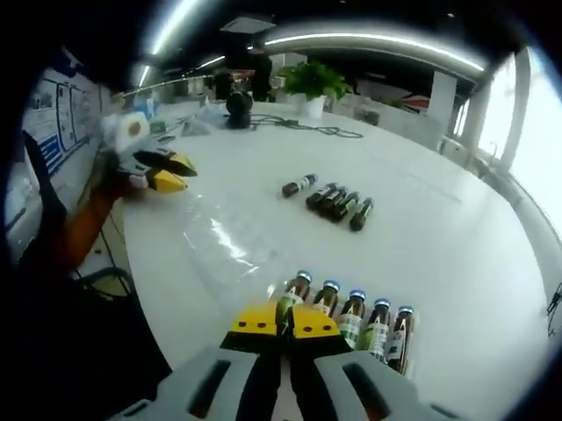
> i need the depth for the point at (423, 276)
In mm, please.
171
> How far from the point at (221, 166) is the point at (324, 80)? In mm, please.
690
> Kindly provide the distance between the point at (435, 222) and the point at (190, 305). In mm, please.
373
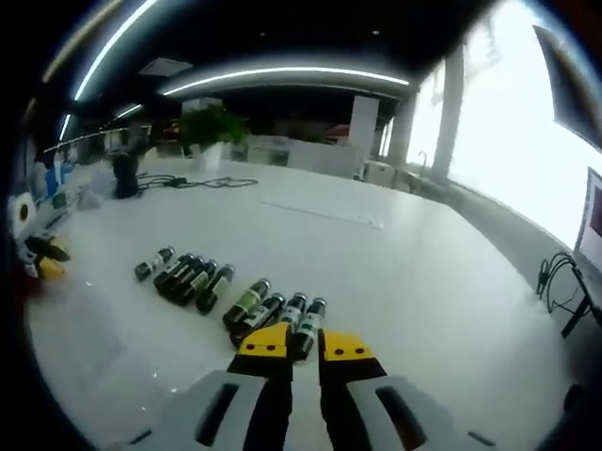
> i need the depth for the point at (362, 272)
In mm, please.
273
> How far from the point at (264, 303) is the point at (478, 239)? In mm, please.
705
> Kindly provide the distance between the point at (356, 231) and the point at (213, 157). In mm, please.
767
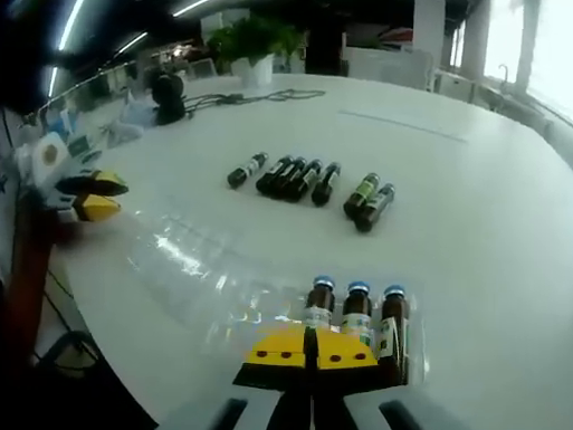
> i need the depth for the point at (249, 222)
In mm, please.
232
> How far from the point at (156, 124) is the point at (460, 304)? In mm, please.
762
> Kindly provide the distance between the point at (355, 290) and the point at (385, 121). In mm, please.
438
